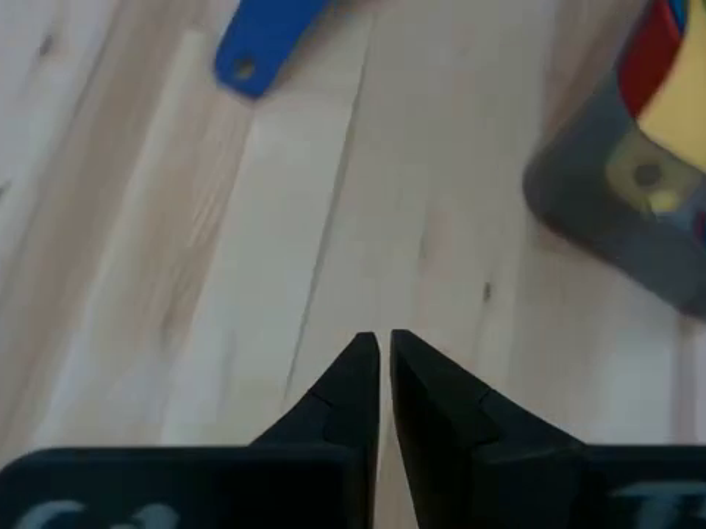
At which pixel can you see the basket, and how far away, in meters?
[599, 207], 0.202 meters

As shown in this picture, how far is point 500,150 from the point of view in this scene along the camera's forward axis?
23.4cm

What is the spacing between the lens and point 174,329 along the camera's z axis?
7.54 inches

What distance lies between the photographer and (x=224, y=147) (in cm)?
21.6

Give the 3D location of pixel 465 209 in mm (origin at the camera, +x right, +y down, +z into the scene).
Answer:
(52, -25, 223)

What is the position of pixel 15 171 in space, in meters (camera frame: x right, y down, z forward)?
(-0.147, -0.041, 0.201)

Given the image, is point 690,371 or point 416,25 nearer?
point 690,371

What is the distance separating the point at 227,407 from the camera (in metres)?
0.19

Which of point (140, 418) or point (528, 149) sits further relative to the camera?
point (528, 149)

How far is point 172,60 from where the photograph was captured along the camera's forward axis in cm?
22.5

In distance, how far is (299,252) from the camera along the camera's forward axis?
207mm

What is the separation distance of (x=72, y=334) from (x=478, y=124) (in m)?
0.20

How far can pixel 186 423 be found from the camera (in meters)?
0.18

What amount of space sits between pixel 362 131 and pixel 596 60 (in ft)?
0.45

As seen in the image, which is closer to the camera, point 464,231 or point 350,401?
point 350,401

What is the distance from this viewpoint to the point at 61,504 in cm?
3.5

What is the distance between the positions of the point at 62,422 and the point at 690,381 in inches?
10.41
